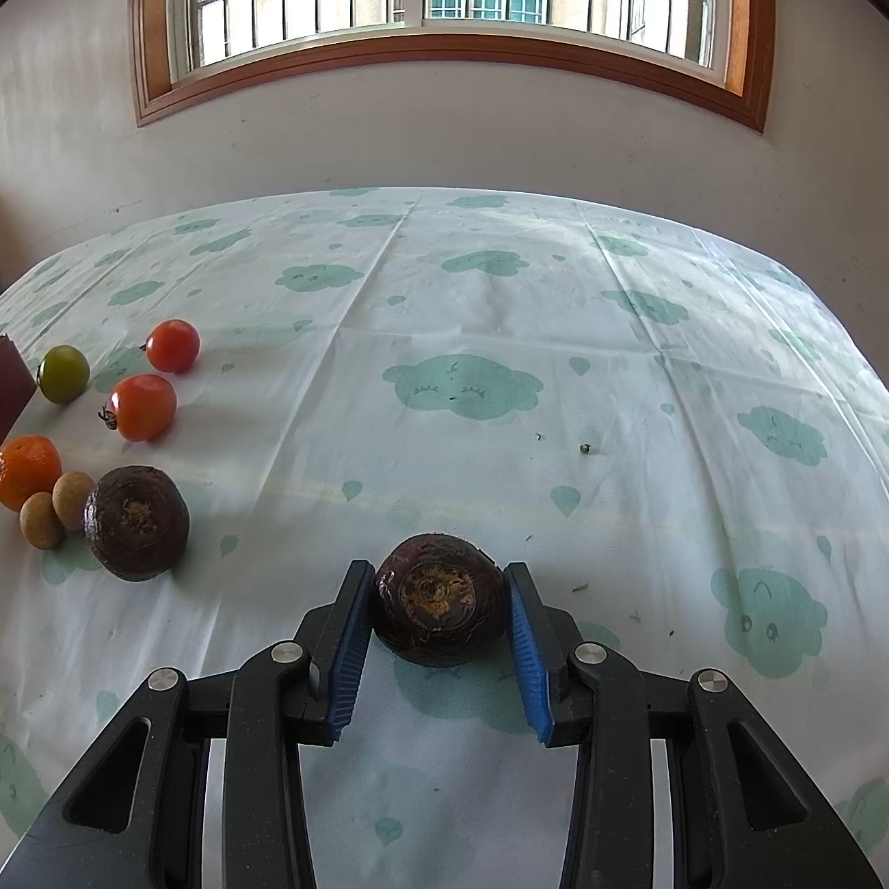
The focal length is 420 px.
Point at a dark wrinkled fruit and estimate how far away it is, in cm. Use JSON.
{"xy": [440, 603], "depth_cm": 10.3}
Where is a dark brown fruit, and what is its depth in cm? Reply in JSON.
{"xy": [135, 513], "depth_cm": 11.4}
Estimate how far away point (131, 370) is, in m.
0.206
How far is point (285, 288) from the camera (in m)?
0.259
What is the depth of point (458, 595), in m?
0.104
